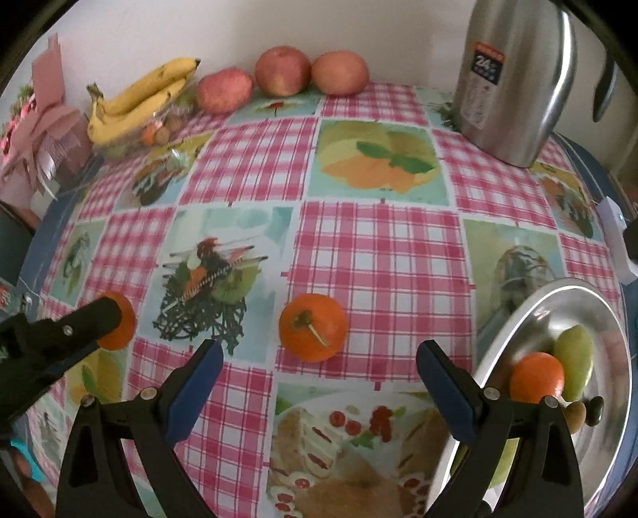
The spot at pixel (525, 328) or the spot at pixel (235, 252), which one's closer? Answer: the spot at pixel (525, 328)
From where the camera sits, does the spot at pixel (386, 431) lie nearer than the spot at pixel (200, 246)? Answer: yes
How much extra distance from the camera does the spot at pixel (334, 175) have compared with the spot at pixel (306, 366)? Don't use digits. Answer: fifty-four millimetres
